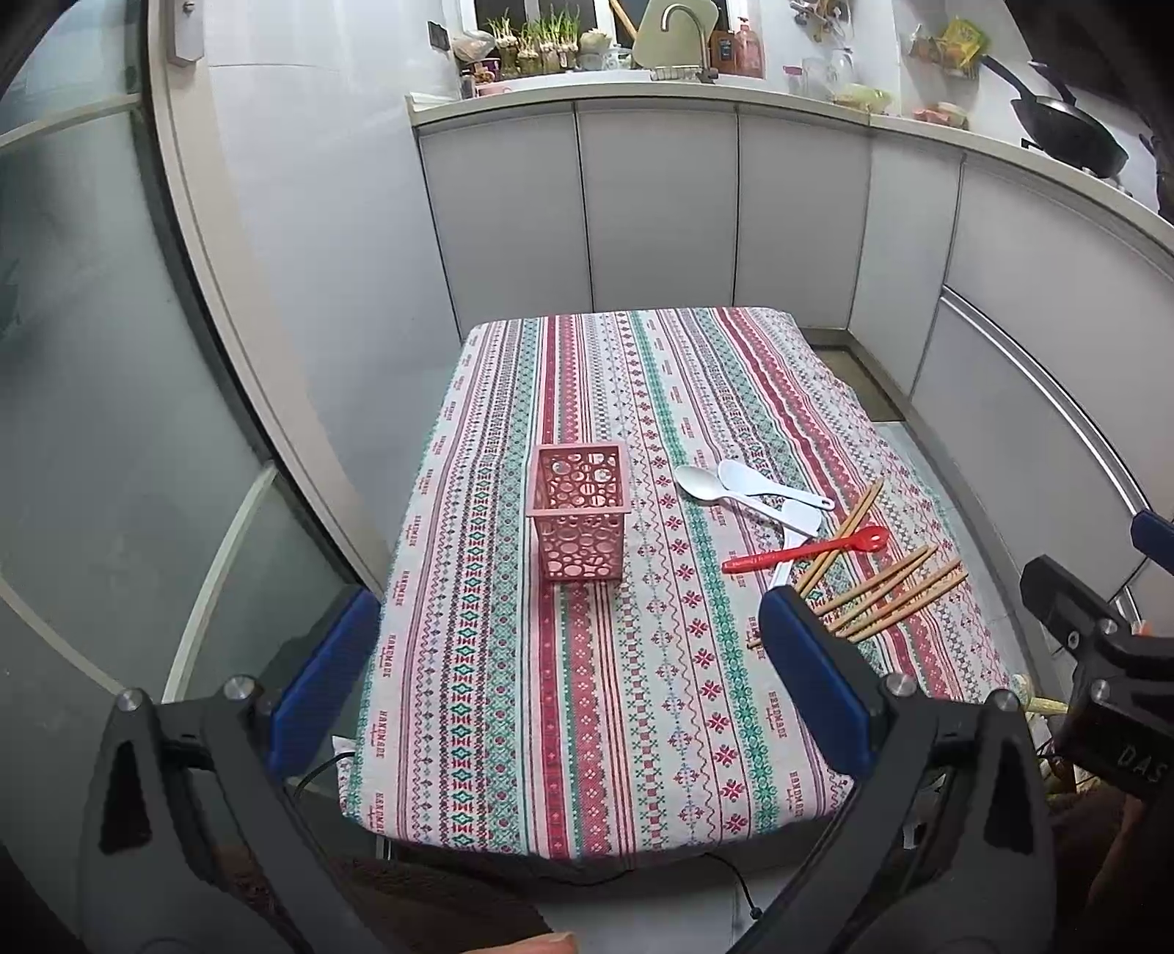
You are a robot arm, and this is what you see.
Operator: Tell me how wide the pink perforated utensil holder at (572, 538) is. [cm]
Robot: About 7.4 cm.
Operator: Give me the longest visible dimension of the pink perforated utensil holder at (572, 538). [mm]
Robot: About 119 mm, I think.
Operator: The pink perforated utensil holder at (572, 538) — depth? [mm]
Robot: 351 mm.
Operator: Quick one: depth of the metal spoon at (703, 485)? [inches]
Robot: The depth is 17.8 in.
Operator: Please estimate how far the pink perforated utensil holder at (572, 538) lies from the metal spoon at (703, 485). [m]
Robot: Just about 0.173 m.
